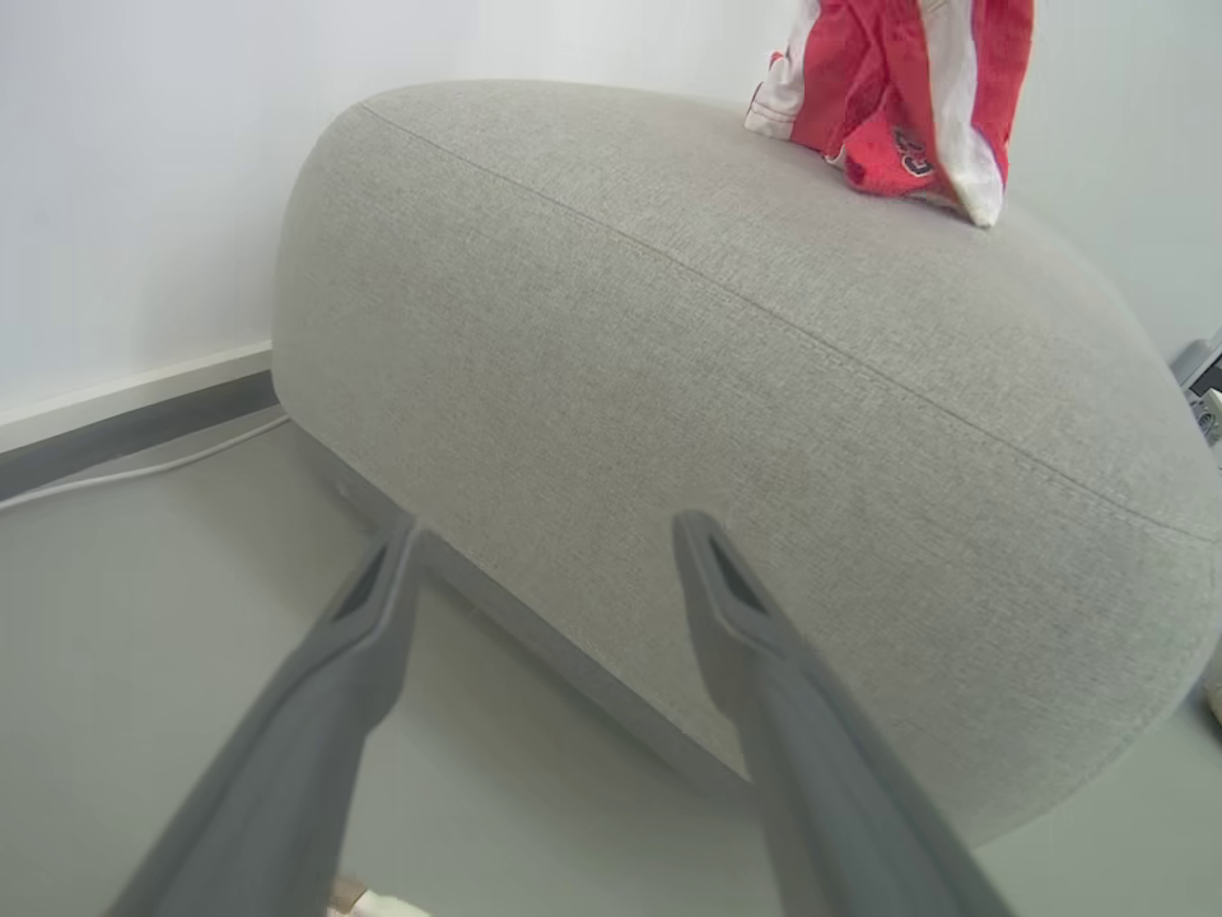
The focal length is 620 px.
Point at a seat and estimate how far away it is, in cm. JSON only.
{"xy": [738, 383], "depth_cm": 27.2}
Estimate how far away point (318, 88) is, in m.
0.50
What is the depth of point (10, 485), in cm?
47.9
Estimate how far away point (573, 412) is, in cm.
31.0
